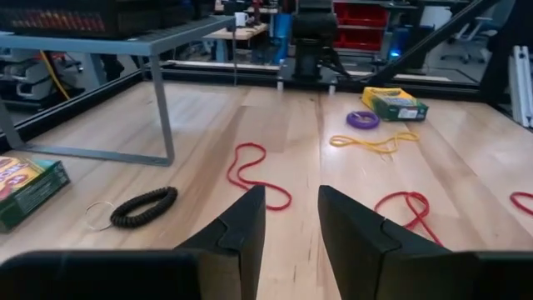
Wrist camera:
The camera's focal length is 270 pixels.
The axial distance from the jaws to the box at (395, 105) is 33.9 cm.
The axial distance from the jaws to the black coil at (163, 195) is 13.6 cm.
To be in line with the box at (395, 105), the fingertips should slide 19.3 cm to the right.
In the photo, the black coil at (163, 195) is found to the left of the gripper.
